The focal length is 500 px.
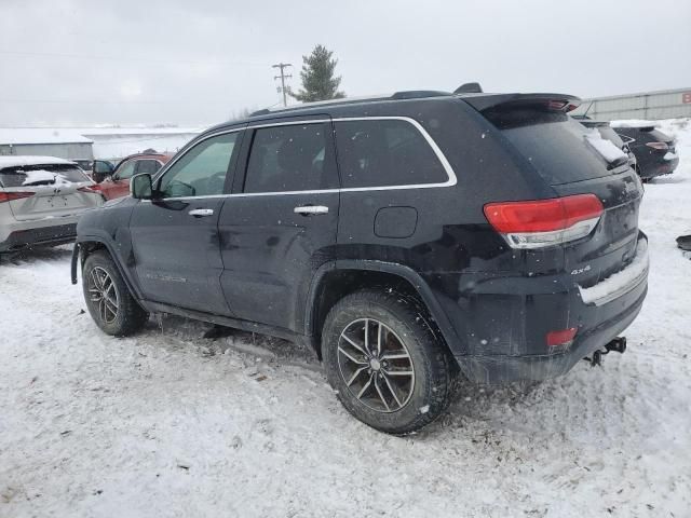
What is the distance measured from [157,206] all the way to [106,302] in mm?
1315

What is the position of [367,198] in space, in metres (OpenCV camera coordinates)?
(0.12, -0.34, 2.75)

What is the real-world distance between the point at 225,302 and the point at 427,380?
1.67m

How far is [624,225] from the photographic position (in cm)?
274

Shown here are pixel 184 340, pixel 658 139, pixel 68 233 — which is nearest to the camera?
pixel 184 340

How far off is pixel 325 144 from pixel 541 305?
62.3 inches

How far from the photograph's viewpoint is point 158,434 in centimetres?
301

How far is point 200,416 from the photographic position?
3.19 meters

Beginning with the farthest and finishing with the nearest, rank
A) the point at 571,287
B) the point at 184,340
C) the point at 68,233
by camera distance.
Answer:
the point at 68,233, the point at 184,340, the point at 571,287

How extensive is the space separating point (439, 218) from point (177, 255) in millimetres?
2277

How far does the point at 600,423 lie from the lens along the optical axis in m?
2.86

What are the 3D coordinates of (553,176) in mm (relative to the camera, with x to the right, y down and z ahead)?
(1027, -408, 2455)

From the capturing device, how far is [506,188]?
7.71ft

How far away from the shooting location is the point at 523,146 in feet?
8.20

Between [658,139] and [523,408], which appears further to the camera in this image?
[658,139]

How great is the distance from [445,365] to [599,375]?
1400 mm

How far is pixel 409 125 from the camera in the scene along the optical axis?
107 inches

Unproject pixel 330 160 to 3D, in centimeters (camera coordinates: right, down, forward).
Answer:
(-9, -60, 300)

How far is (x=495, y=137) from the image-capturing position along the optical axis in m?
2.47

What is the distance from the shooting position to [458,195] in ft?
8.06

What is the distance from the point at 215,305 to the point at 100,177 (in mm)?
9679

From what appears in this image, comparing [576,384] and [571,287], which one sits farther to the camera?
[576,384]

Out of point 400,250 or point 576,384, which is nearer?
point 400,250
